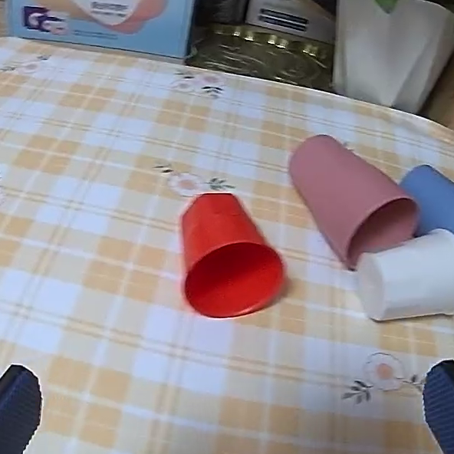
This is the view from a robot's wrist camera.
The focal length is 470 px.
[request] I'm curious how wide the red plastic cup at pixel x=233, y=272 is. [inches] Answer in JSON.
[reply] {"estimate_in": 2.4}
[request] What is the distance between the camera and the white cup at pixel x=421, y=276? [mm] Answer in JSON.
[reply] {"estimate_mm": 302}
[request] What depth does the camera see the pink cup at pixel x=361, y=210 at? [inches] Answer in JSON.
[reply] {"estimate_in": 12.7}
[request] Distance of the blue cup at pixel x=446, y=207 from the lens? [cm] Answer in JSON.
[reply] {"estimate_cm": 35.5}
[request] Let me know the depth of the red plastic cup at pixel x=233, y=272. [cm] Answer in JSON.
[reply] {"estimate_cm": 33.1}
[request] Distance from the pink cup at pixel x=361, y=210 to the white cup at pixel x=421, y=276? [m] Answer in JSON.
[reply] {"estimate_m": 0.063}
